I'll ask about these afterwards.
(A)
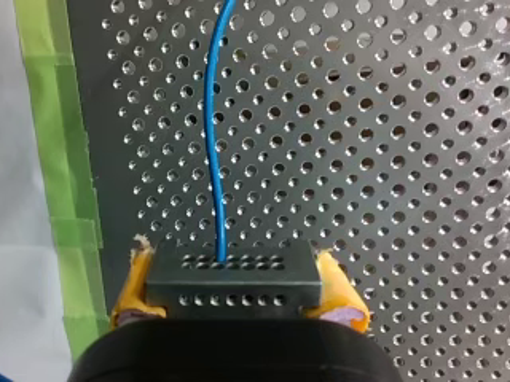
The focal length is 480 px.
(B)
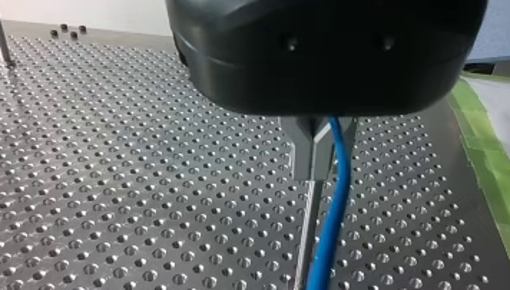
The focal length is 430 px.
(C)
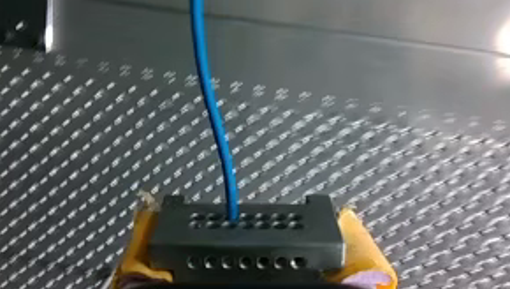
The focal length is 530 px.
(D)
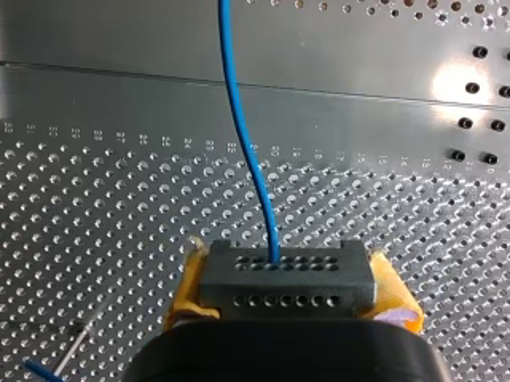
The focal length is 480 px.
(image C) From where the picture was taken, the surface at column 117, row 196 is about 498 mm away.
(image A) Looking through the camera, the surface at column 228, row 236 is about 366 mm away.
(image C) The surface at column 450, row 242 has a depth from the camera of 474 mm.
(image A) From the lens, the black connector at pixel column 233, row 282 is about 106 mm away.
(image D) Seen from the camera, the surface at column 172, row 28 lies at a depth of 412 mm.
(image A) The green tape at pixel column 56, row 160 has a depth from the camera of 366 mm.
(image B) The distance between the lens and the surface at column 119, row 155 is 412 mm.
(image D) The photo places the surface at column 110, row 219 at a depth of 464 mm.
